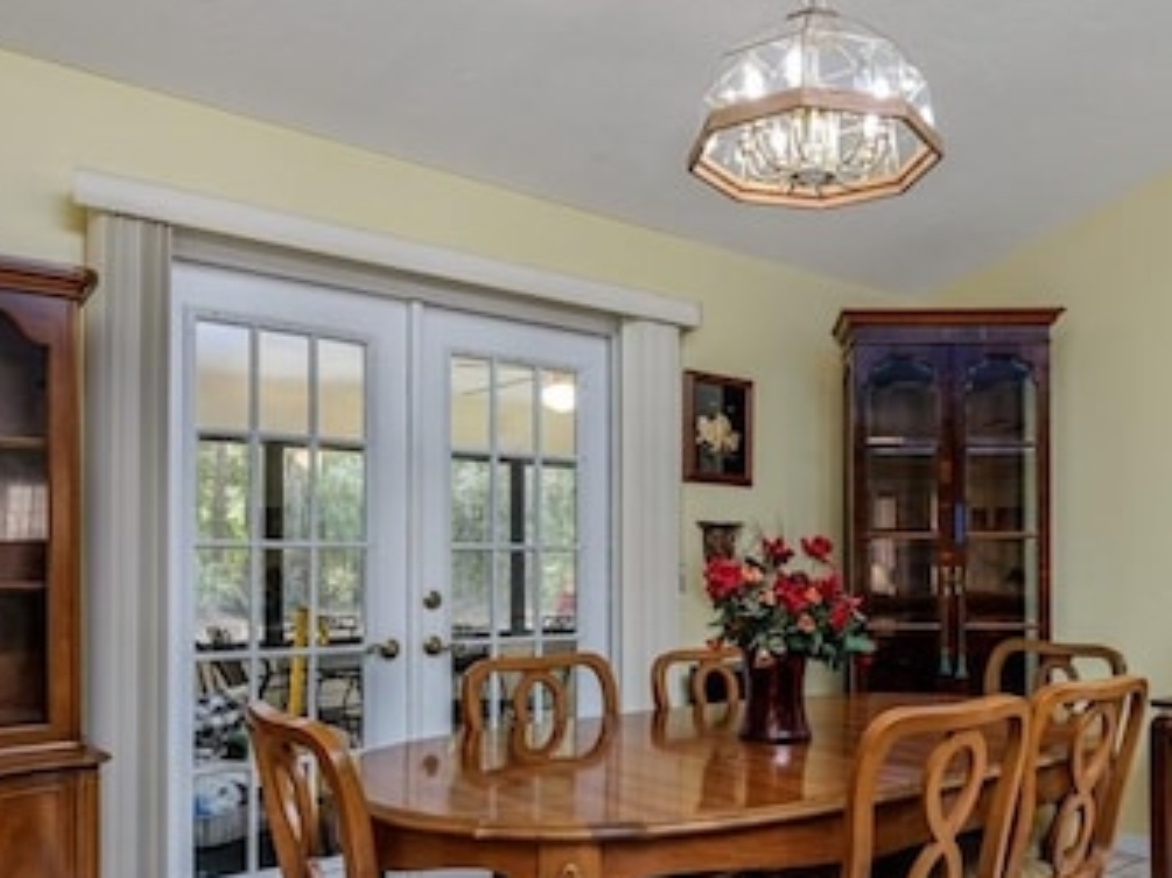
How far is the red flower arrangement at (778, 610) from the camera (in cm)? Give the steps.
Endpoints: (708, 601), (862, 601)
Real span ≈ 33.7 cm
Apparent span = 862 - 708 = 154 px
Focal length ≈ 1040 px
Depth = focal length × real span / apparent span = 1040 × 33.7 / 154 = 227.6 cm
